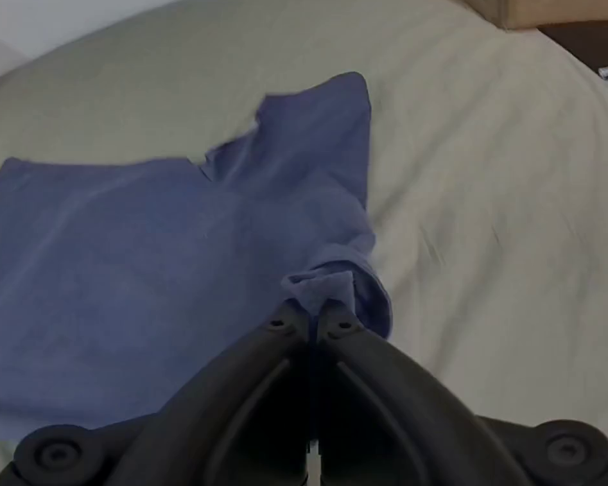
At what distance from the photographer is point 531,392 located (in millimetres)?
197

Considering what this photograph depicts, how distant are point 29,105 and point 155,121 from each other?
1.525ft

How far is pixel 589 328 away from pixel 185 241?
1.057 ft

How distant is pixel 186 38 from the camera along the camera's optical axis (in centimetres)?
61.2

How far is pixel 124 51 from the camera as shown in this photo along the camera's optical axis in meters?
0.661

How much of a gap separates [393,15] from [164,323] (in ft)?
1.831

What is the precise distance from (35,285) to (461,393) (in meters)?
0.379

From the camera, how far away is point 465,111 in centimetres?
34.4

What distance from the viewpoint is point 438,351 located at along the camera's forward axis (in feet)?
0.750

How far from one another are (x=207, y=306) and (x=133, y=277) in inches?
3.15

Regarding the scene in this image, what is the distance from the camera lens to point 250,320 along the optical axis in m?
0.254

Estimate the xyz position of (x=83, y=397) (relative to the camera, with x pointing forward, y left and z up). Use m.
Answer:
(0.237, 0.164, -0.127)

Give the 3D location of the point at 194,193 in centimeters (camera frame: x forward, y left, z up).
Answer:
(34.2, 10.6, 4.5)

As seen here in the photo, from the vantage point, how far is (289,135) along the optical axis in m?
0.354

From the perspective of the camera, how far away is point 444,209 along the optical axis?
0.286m

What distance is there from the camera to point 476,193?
0.288 meters

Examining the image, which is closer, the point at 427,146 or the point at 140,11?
the point at 427,146

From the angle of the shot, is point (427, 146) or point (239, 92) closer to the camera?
point (427, 146)

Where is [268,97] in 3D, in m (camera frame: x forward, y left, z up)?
(0.417, 0.044, 0.175)

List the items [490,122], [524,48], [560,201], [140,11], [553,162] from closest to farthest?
[560,201], [553,162], [490,122], [524,48], [140,11]

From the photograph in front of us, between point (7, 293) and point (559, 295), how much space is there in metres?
0.497

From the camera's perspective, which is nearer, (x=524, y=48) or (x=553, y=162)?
(x=553, y=162)

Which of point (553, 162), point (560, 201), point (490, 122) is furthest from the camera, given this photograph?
point (490, 122)
